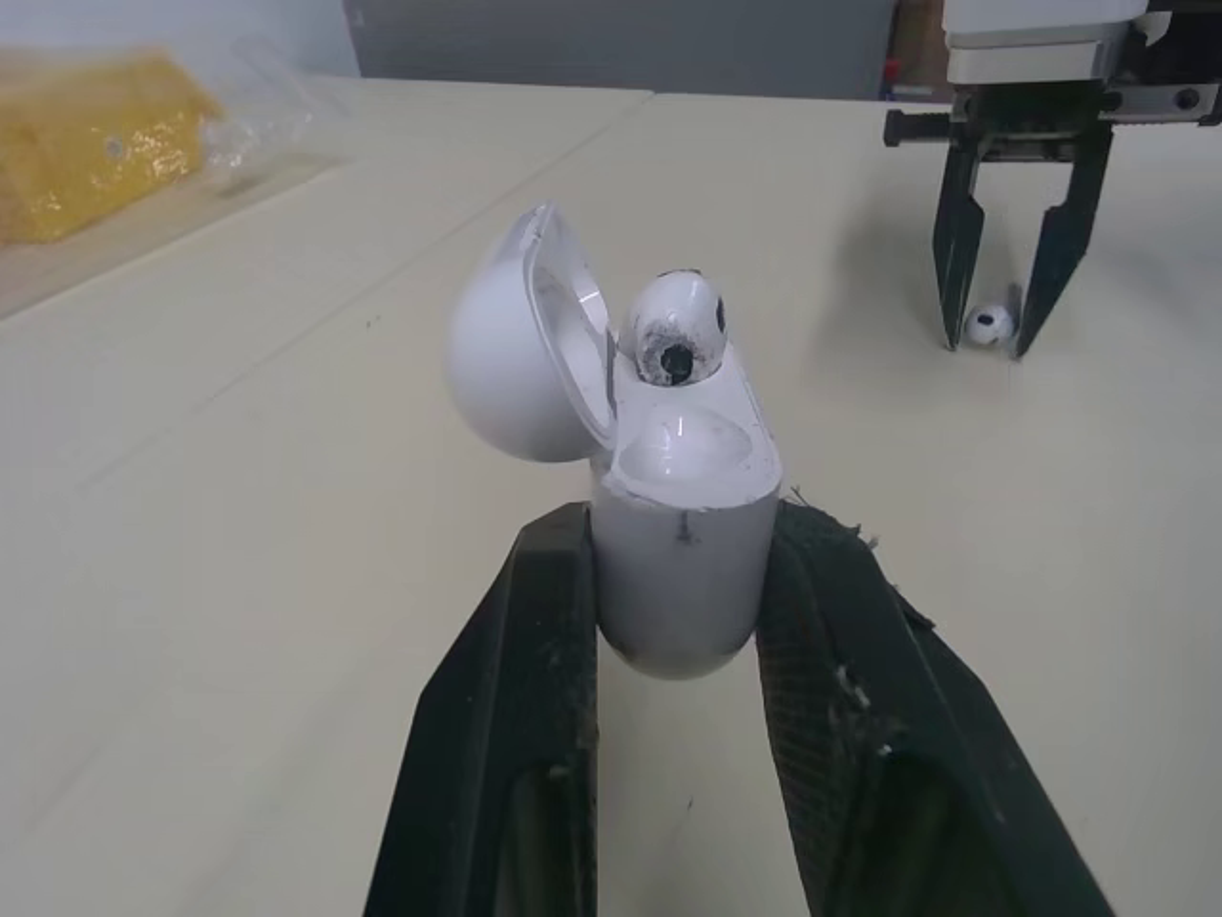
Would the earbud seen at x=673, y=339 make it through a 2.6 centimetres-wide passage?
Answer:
yes
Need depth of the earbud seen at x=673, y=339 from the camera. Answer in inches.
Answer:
approximately 3.2 inches
